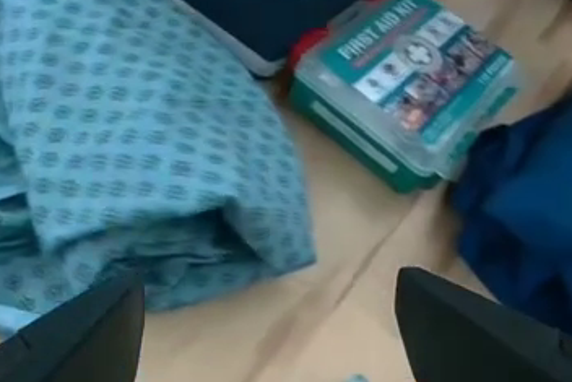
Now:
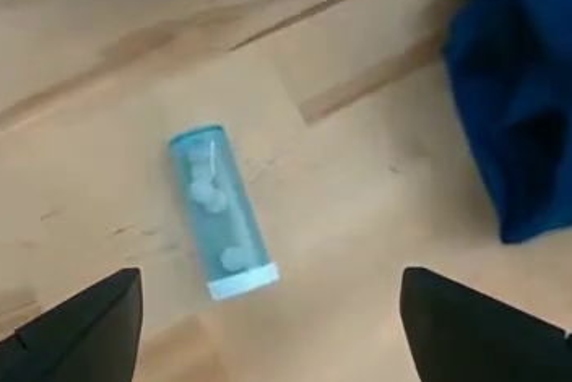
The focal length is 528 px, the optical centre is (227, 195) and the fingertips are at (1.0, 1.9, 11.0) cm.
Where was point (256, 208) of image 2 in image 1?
out of view
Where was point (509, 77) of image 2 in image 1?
[512, 262]
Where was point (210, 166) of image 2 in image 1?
out of view
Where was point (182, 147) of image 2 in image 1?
out of view
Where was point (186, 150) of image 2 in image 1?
out of view
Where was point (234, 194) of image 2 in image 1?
out of view
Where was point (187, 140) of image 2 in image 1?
out of view
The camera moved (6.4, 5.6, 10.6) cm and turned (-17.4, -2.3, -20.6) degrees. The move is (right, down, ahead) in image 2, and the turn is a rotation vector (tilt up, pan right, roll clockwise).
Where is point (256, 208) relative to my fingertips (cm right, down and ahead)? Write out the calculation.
In image 1: out of view, so can't triangulate
Depth ~ 21.6 cm
Right of the camera = (x - centre x) * depth / focal length = (256 - 227) * 21.6 / 528 = 1.2 cm
Down from the camera = (y - centre y) * depth / focal length = (208 - 195) * 21.6 / 528 = 0.5 cm
Offset = (right, down, depth) - fingertips = (1.2, 0.5, 21.6) - (1.0, 1.9, 11.0) = (0.2, -1.4, 10.6) cm
Between the fingers? no
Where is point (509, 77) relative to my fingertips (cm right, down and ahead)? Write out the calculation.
In image 1: (512, 262)
Lens distortion: small
Corrected for the turn = (512, 262) rotated by (17.4, 2.3, 20.6) degrees = (520, 204)
Disparity in y = 204 - 77 = 127 px
Pixels from centre = 204 - 195 = 9 px
Depth = (focal length * move down - pixels from centre * move ahead) / disparity = (528 * 5.6 - 9 * 10.6) / 127 = (2956.8 - 95.4) / 127 = 2861.4 / 127 = 22.5 cm
Right of the camera = (x - centre x) * depth / focal length = (509 - 227) * 22.5 / 528 = 12.0 cm
Down from the camera = (y - centre y) * depth / focal length = (77 - 195) * 22.5 / 528 = -5.0 cm
Offset = (right, down, depth) - fingertips = (12.0, -5.0, 22.5) - (1.0, 1.9, 11.0) = (11.0, -6.9, 11.5) cm
Between the fingers? no
